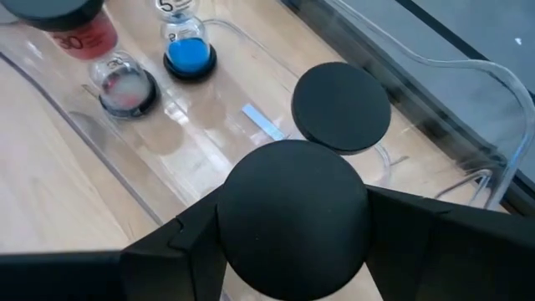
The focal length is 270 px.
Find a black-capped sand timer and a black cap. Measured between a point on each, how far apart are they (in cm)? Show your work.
Black-capped sand timer: pixel (190, 57), depth ~ 22.6 cm
Black cap: pixel (340, 104), depth ~ 12.6 cm
Difference in the image plane ~ 11.3 cm
Depth difference = 22.6 - 12.6 = 10.0 cm
Total distance = sqrt(difference in the image plane**2 + depth difference**2) = sqrt(11.3**2 + 10.0**2) = 15.1 cm
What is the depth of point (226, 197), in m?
0.08
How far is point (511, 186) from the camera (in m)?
0.21
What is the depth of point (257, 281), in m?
0.07
